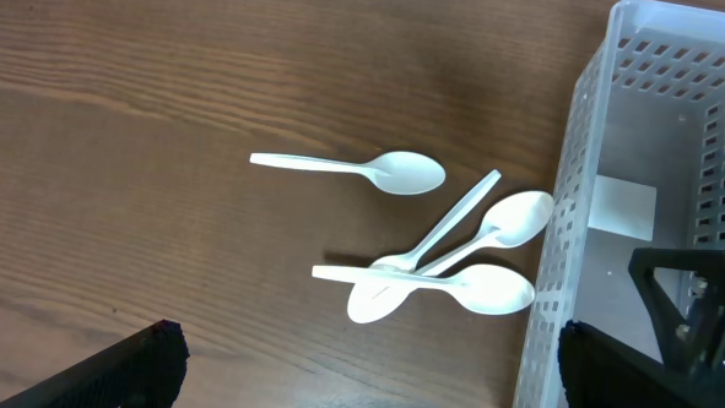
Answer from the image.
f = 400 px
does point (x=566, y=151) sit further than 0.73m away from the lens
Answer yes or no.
No.
